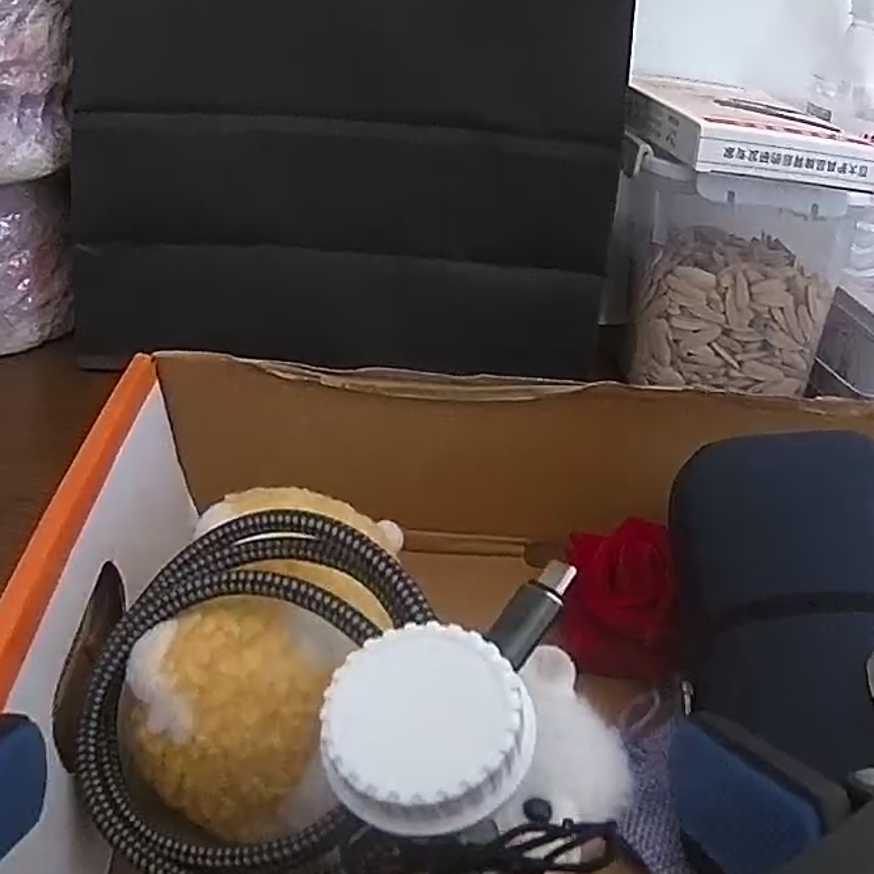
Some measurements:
### Determine the physical width of the white ribbed cap seen at 426,714. In cm, please. Use a full sentence.
The white ribbed cap seen at 426,714 measures 3.9 cm across.

